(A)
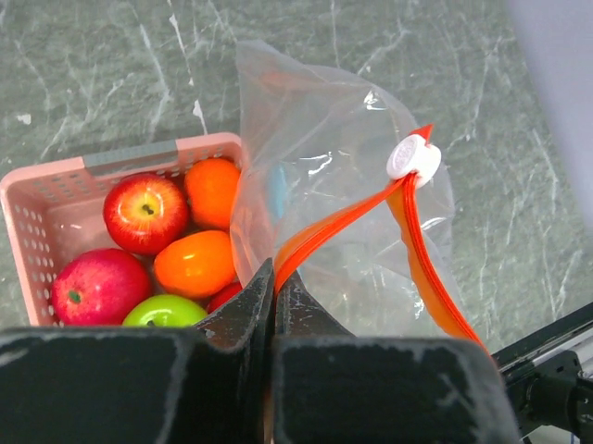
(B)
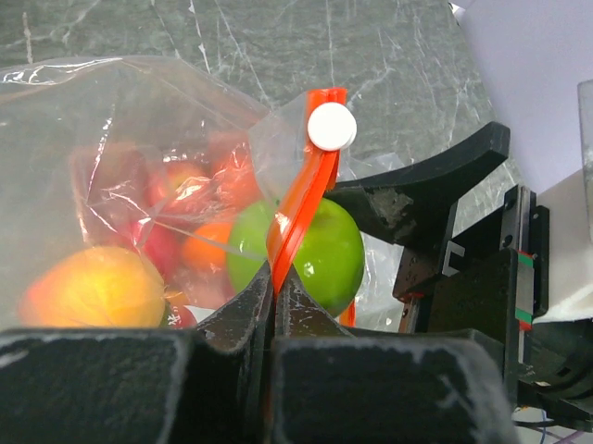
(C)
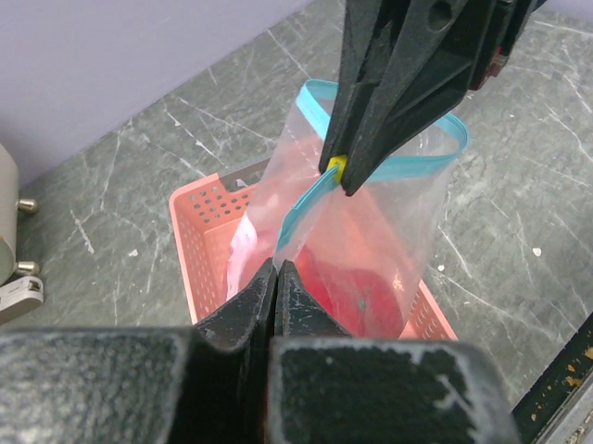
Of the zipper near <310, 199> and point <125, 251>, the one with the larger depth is point <125, 251>.
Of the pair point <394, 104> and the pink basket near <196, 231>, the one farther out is the pink basket near <196, 231>.
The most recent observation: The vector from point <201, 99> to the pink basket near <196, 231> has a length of thirty centimetres.
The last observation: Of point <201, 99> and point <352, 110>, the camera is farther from point <201, 99>.
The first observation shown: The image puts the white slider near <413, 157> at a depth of eleven centimetres.
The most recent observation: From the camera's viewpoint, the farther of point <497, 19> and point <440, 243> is point <440, 243>.
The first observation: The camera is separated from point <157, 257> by thirty-four centimetres.
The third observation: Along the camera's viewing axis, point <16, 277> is forty-nine centimetres out.
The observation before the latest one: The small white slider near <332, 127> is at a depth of twelve centimetres.
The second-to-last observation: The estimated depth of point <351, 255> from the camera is twenty centimetres.
